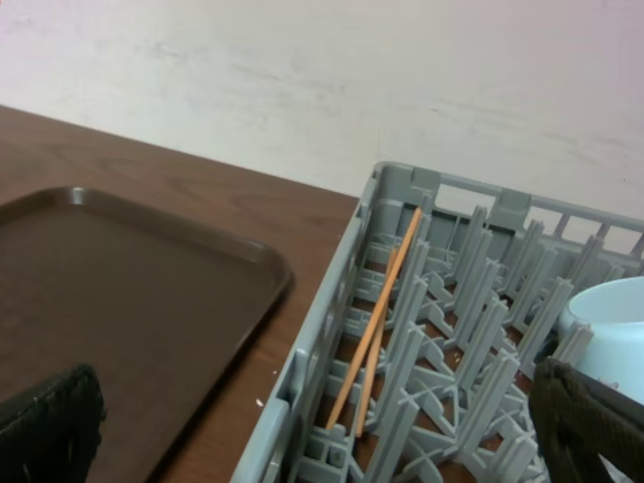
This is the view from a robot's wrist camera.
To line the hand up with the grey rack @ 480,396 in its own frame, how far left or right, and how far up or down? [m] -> 0.104 metres to the right / 0.122 metres down
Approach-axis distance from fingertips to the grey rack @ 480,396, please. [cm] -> 12.6 centimetres
